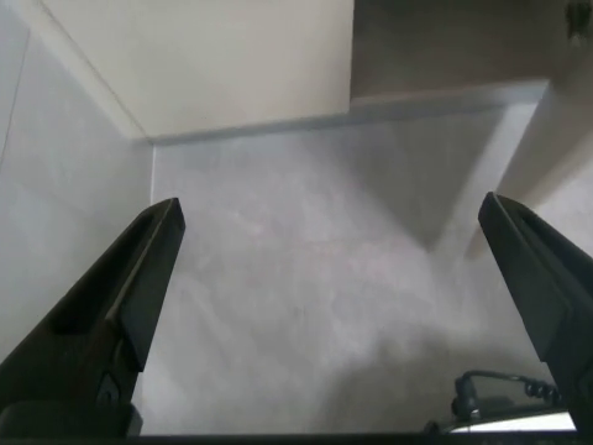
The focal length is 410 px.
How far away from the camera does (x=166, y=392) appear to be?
742mm

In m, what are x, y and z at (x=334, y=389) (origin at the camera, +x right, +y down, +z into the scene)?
(0.067, 0.296, 0.710)

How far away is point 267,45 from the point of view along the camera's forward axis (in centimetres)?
60.8

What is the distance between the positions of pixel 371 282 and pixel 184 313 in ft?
1.20

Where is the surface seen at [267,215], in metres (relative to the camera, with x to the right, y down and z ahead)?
(-0.060, -0.014, 0.843)

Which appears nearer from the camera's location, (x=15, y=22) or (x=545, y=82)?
(x=15, y=22)

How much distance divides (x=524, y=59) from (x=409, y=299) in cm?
50.3

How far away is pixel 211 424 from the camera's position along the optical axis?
713 millimetres

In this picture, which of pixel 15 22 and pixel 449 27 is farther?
pixel 449 27

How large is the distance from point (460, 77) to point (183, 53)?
19.79 inches

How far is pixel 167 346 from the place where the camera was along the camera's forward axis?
0.77m

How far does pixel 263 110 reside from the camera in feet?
2.48

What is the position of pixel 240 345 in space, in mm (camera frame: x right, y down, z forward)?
(-105, 230, 756)

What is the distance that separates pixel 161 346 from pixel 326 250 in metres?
0.37

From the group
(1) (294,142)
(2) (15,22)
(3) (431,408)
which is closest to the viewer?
(2) (15,22)

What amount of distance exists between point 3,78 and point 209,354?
531 mm

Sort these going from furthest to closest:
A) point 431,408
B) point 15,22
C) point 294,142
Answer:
point 294,142 > point 431,408 > point 15,22

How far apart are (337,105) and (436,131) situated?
0.25 metres

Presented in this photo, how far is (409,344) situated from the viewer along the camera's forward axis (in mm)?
722

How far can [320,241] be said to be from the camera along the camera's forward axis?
2.654ft

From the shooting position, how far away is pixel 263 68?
65.2cm

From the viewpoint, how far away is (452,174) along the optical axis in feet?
2.71

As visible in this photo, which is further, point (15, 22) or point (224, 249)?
point (224, 249)
